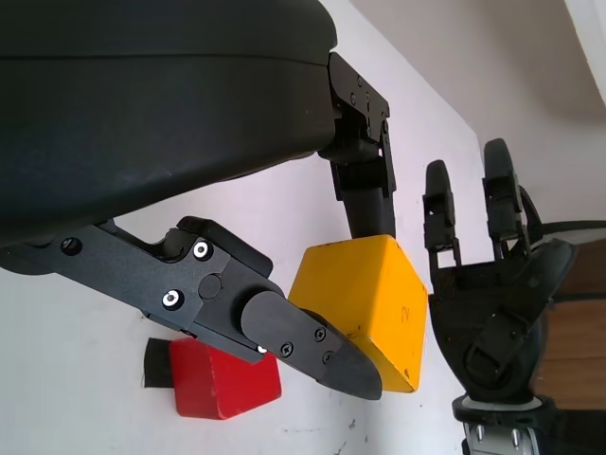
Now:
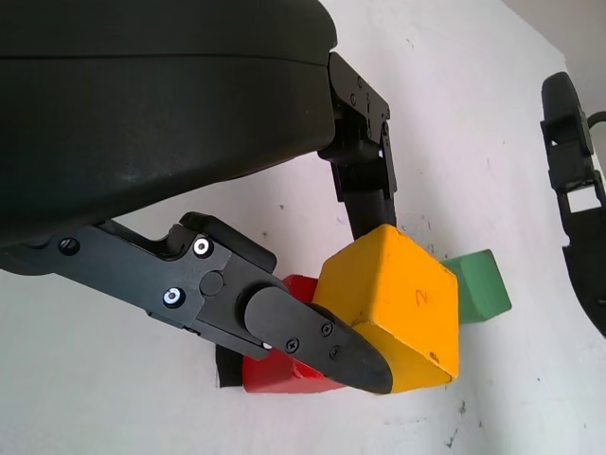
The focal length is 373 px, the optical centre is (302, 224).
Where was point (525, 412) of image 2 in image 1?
[407, 432]
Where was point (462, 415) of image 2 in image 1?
[351, 430]
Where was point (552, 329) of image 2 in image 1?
[438, 364]
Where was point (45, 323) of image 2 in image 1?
out of view
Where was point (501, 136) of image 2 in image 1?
[412, 197]
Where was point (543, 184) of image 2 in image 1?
hidden
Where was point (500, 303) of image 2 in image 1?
hidden
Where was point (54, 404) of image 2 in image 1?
out of view
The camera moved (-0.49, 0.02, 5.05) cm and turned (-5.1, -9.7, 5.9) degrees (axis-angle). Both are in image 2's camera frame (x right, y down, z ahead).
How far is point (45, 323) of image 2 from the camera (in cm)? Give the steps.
Match in image 1: out of view, so can't triangulate
Depth ≈ 15.5 cm
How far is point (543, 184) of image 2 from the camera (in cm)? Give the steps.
Match in image 1: hidden, so can't triangulate
Depth ≈ 53.5 cm
